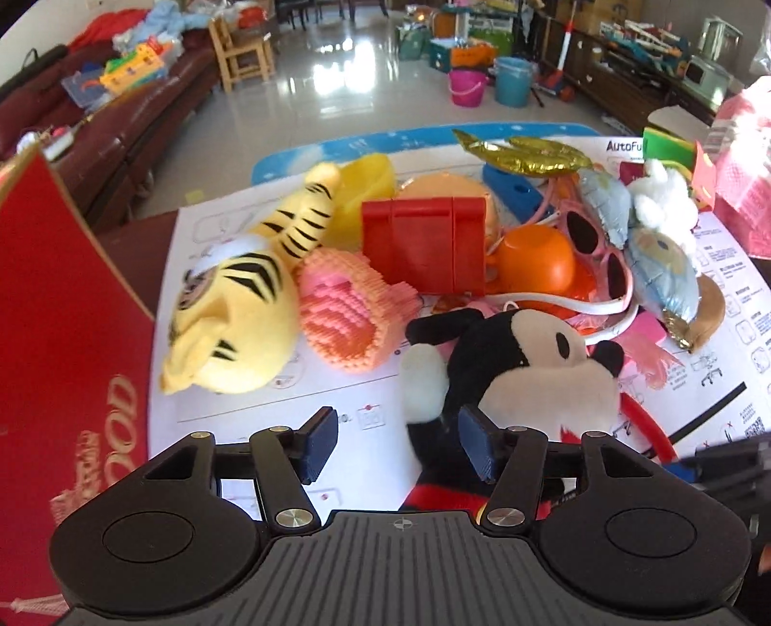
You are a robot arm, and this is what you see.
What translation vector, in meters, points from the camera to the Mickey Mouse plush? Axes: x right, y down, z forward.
(0.076, 0.029, 0.148)

